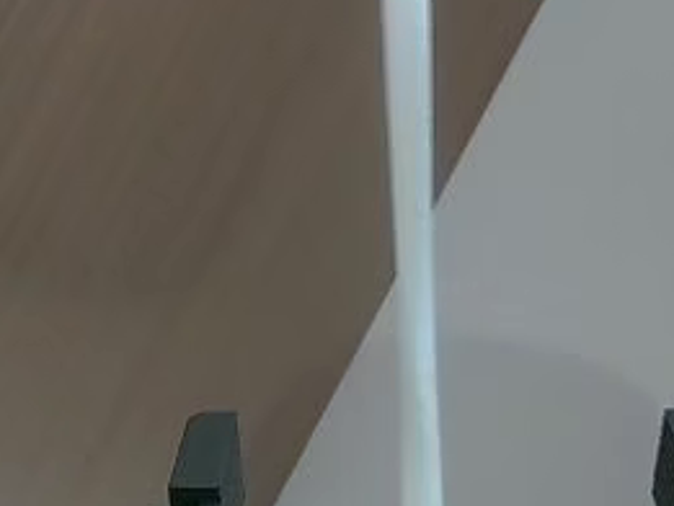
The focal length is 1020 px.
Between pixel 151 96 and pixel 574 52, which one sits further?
pixel 574 52

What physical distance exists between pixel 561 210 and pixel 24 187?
1.101ft

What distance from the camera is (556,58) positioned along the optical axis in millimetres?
639

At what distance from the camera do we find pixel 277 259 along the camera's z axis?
63.2 cm

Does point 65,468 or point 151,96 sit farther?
point 65,468

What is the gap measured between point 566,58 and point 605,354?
0.189 meters

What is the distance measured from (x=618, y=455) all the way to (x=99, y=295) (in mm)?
319

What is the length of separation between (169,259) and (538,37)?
0.278 meters

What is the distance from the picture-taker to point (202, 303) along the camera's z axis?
59.3cm

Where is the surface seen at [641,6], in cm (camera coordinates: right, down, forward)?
(18.9, -15.3, 61.4)

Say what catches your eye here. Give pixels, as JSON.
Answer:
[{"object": "straw", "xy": [417, 259]}]

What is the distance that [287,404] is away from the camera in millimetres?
733

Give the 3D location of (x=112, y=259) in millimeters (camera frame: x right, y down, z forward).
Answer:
(-109, 3, 509)

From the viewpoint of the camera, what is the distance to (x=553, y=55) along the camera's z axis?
0.640 metres

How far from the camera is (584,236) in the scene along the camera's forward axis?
628mm

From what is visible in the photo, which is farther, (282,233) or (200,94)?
(282,233)

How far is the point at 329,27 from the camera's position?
54.9 cm

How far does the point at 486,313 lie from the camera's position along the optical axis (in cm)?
65.6
